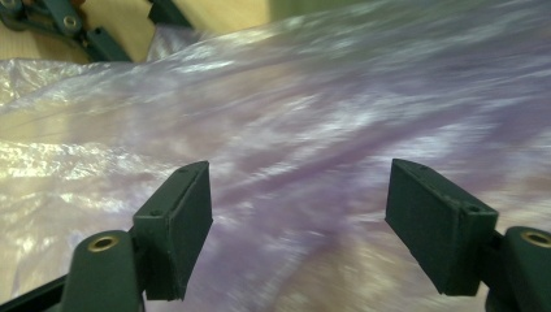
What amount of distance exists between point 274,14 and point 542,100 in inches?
7.94

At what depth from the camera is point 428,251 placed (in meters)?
0.08

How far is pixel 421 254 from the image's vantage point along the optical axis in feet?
0.27

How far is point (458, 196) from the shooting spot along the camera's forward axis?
0.241 ft

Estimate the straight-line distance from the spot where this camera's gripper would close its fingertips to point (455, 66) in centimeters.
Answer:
17.5

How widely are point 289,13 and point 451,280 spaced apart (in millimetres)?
221

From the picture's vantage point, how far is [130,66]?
20.1cm

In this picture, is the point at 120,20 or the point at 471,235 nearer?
the point at 471,235

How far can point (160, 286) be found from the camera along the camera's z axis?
0.229 feet

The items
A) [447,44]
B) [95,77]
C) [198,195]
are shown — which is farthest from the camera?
[447,44]

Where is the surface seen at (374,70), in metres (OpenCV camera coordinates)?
(0.073, -0.062, 0.206)

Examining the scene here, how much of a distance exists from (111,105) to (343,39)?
17.7 cm

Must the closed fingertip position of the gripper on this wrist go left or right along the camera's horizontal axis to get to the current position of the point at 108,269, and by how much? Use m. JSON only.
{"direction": "left", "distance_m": 0.042}

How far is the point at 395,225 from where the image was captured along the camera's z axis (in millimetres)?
96

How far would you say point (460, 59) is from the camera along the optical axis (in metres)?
0.21

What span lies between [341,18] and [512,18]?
0.485 feet

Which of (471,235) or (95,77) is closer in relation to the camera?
(471,235)

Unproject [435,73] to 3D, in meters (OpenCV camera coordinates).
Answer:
(0.118, -0.061, 0.207)

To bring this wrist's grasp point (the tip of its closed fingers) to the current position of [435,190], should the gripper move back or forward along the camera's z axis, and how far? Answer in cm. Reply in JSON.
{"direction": "back", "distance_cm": 3.5}

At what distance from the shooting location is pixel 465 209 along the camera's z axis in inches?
2.66

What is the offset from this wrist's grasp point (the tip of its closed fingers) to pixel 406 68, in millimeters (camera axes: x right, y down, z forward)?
(88, -72, 96)

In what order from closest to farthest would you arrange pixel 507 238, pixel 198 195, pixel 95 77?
pixel 507 238 → pixel 198 195 → pixel 95 77

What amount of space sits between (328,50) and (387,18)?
6.6 centimetres

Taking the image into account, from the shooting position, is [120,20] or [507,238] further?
[120,20]

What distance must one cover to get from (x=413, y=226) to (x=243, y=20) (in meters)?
0.20

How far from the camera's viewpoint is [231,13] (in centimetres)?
23.0

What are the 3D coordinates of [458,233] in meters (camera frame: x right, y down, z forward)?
(0.045, 0.019, 0.068)
